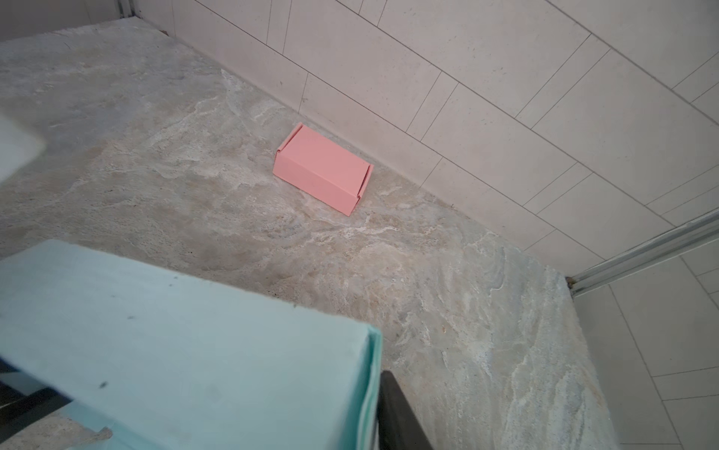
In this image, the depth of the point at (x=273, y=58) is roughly 53.5cm.
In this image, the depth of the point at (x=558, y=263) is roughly 63.6cm.
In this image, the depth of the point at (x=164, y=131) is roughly 39.5cm.
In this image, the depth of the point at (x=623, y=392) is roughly 48.0cm.
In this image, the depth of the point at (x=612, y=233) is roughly 55.2cm.
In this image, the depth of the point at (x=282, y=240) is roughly 37.1cm.
